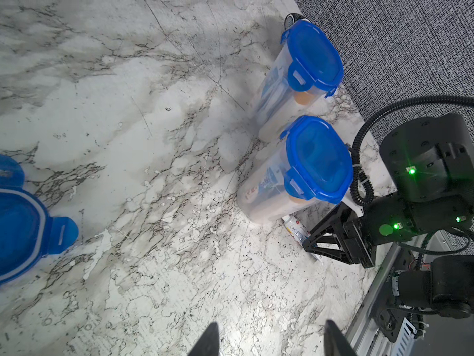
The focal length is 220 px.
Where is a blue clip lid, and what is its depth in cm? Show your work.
Location: (317, 64)
Opposite edges: (306, 21), (318, 87)
Size in the image = √((318 - 306)² + (87 - 21)²) = 67 px
Actual size ≈ 8.1 cm
Distance = focal length × actual size / size in the image = 220 × 8.1 / 67 = 26.6 cm
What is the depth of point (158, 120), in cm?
28.8
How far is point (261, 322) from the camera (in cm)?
29.6
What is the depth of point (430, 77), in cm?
51.6
